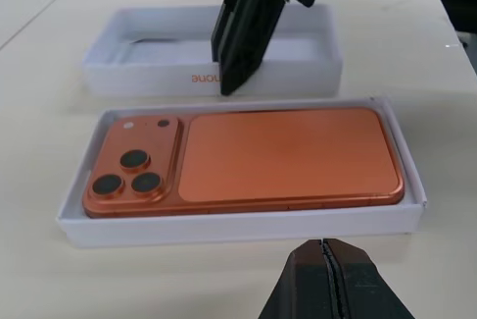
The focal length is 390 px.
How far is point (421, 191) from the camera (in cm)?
19.0
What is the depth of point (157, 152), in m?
0.201
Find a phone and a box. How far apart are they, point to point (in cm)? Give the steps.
Phone: at (191, 144), depth ≈ 20.7 cm
Box: at (84, 231), depth ≈ 18.7 cm
Gap in the image plane ≈ 6.6 cm
Depth gap = 20.7 - 18.7 = 2.0 cm
Total distance = √(gap in the image plane² + depth gap²) = √(6.6² + 2.0²) = 6.9 cm
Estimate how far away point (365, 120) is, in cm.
21.8
